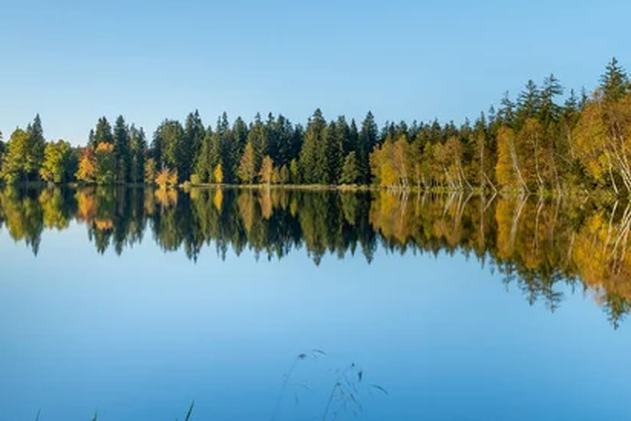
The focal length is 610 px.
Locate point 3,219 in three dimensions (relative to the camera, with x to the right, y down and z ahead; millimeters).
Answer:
(-17590, 487, 35726)

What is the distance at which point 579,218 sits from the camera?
3619 centimetres

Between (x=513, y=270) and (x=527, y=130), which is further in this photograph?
(x=527, y=130)

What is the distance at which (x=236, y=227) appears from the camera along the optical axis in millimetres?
33135

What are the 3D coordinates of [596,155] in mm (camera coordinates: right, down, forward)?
(26504, -5179, 55613)

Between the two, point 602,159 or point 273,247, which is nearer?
point 273,247

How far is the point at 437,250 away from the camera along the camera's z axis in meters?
23.5

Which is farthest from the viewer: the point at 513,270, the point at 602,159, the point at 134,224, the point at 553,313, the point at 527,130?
the point at 527,130

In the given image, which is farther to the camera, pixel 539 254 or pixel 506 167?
pixel 506 167

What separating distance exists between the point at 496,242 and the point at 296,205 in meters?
32.3

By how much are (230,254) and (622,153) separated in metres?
41.0

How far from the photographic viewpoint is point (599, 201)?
56685 mm

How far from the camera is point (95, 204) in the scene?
5681cm

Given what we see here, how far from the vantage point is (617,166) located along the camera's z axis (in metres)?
52.3

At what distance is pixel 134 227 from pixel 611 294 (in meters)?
25.0

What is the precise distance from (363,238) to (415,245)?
3.28 meters

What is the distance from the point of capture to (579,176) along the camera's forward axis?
6519 centimetres

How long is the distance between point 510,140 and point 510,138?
329 millimetres

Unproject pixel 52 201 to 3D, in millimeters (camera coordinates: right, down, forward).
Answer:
(-25810, -957, 61819)

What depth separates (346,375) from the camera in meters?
9.00

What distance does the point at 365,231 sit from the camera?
3047 centimetres

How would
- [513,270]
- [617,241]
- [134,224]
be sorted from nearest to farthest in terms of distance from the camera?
1. [513,270]
2. [617,241]
3. [134,224]

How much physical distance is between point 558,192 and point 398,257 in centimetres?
5318
